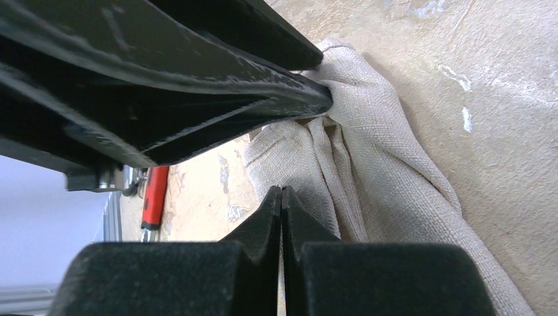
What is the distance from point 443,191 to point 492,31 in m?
0.063

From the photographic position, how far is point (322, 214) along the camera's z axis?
12.9cm

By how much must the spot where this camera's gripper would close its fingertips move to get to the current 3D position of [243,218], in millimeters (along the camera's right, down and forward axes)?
(-28, 24, 55)

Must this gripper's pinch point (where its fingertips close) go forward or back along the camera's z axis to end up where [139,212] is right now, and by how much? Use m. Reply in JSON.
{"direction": "forward", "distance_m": 0.255}

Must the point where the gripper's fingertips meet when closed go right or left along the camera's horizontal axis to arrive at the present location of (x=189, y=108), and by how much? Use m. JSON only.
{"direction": "left", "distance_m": 0.031}

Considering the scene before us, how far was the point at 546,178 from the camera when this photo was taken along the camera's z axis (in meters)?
0.086

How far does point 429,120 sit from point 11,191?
648mm

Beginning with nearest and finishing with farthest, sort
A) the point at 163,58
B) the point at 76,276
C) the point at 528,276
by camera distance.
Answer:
the point at 76,276 < the point at 163,58 < the point at 528,276

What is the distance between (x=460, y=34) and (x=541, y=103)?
0.136 ft

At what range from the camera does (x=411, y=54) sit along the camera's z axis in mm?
128

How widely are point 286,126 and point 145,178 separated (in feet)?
1.045

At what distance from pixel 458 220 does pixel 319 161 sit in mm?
62

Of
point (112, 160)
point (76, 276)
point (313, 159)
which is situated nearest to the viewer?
point (76, 276)

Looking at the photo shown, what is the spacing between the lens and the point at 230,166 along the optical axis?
0.233 meters

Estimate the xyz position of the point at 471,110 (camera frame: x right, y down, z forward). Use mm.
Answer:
(69, -19, 105)

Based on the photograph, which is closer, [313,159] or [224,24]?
[224,24]

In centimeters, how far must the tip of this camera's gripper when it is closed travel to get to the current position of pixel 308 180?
2.0

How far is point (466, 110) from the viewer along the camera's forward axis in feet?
0.349

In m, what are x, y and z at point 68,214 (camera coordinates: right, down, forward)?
(-0.424, 0.101, 0.554)

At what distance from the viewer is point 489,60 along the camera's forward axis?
0.104 metres

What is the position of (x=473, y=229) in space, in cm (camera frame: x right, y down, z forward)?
(6.5, 2.3, 9.7)

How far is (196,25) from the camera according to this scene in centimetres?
10.2

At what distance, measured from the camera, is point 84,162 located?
0.096 meters

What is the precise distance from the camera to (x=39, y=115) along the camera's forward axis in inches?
3.22

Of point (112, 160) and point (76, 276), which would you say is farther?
point (112, 160)

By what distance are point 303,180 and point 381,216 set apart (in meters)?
0.040

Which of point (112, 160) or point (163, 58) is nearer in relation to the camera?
point (163, 58)
